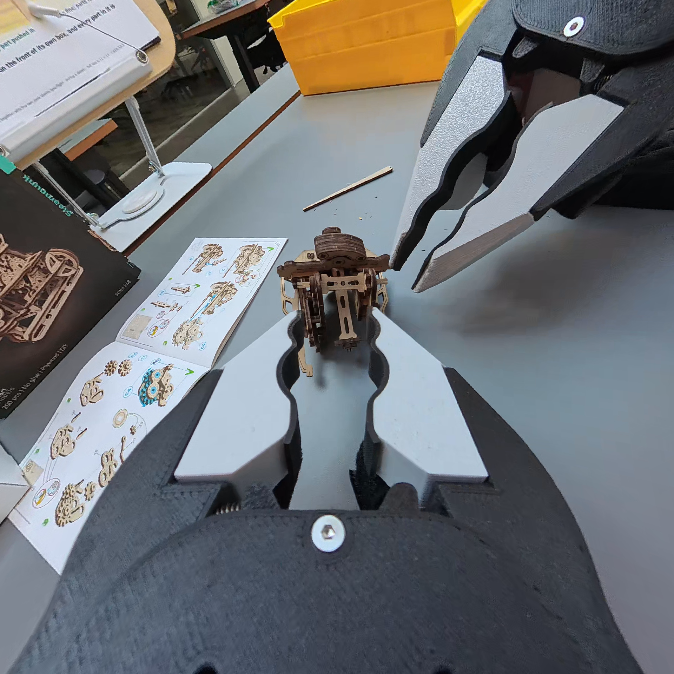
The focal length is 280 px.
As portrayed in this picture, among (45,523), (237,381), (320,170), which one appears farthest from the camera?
(320,170)

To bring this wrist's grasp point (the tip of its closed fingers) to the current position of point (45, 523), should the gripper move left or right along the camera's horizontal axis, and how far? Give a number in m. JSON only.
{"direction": "left", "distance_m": 0.206}

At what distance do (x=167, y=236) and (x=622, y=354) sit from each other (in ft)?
1.54

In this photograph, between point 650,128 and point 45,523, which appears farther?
point 45,523

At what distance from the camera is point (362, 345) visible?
0.663ft

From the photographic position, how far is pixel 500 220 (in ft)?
0.42

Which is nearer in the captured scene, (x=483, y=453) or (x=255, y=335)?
(x=483, y=453)

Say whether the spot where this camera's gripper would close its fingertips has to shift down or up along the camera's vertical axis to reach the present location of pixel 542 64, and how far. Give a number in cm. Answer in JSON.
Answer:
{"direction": "up", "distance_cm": 10.5}

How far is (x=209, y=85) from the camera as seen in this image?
4066 mm

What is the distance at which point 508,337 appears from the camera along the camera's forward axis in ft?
0.57

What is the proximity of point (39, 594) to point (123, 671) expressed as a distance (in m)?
0.24

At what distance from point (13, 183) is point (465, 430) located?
1.263ft

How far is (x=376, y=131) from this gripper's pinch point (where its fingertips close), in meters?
0.33

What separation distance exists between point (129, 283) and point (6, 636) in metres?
0.30

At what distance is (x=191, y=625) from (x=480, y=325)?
0.19 m

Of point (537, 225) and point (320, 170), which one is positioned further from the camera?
point (320, 170)

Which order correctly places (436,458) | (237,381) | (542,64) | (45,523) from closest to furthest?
(436,458)
(237,381)
(542,64)
(45,523)

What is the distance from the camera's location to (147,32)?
1.124 feet

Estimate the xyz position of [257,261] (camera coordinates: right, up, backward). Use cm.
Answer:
(-8.1, 7.7, -29.0)

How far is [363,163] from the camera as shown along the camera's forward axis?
0.33 meters

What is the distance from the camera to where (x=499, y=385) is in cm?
16.1

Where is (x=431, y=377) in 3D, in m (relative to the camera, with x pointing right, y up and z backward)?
(0.030, -0.013, -0.090)

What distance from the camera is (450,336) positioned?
0.607ft

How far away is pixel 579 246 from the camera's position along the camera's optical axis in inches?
7.49

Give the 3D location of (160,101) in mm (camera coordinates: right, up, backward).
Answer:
(-2669, 3562, -4279)

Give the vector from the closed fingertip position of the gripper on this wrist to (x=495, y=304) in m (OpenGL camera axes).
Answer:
(0.105, 0.007, -0.035)

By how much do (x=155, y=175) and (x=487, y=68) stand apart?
56.8 centimetres
